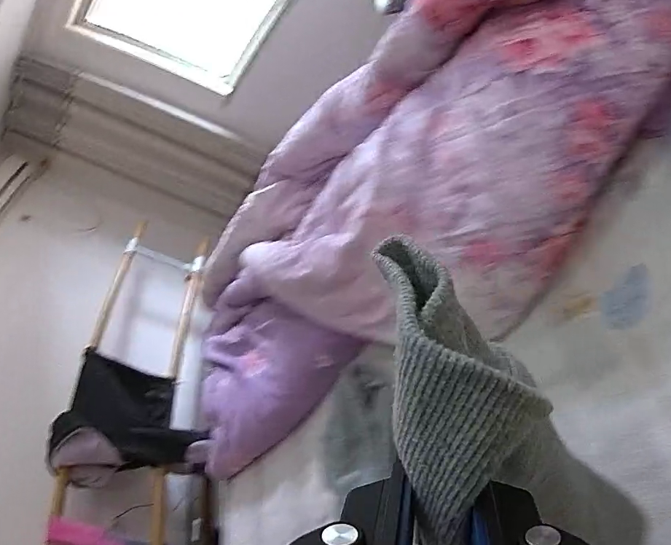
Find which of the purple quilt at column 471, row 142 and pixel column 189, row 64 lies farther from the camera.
Pixel column 189, row 64
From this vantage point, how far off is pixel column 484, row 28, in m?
0.532 m
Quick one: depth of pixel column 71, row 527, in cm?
134.7 cm
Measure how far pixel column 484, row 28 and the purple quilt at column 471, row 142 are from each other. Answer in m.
0.176 m
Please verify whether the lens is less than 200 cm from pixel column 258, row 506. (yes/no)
Yes
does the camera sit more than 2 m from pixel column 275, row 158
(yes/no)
No
